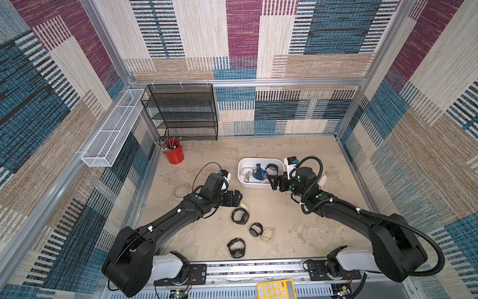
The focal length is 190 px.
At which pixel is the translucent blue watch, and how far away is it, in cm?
(260, 174), 103.7 cm
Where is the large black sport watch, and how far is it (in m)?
(245, 218), 0.856 m
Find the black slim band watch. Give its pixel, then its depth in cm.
(256, 229), 86.4 cm
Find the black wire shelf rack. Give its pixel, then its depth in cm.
(195, 116), 115.1 cm
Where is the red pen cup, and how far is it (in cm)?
(174, 153), 106.1 cm
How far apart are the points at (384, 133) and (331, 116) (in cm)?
33.7
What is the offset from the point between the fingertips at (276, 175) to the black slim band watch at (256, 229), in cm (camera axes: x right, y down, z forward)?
-9.4, 24.8, -1.7
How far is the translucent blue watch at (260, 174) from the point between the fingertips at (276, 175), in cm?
16.7
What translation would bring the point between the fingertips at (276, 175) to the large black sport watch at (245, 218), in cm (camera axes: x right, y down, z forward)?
-14.6, 19.5, -2.5
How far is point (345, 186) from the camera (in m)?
1.006
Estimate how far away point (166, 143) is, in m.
1.062
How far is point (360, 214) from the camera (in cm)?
51.4
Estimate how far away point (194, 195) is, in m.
0.628
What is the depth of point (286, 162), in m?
0.786
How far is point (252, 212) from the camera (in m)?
0.904
